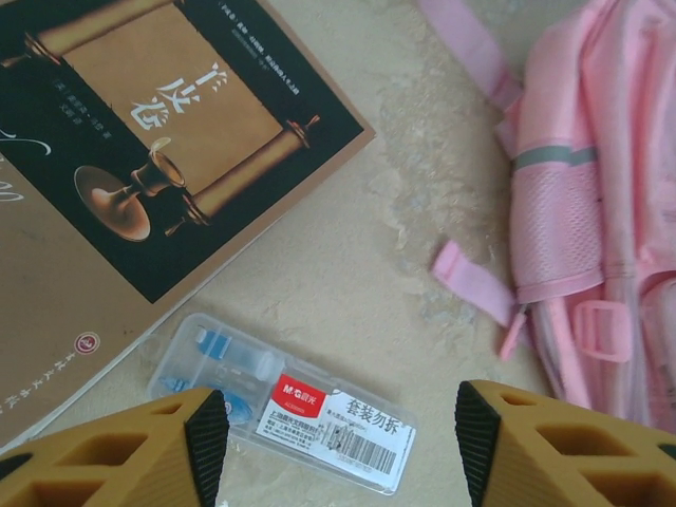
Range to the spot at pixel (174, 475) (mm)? Around 68 mm
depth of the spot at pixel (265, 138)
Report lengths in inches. Around 7.9 in
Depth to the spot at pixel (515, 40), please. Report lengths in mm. Around 324 mm
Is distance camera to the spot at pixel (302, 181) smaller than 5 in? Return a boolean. False
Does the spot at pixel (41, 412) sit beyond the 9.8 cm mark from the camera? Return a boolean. True
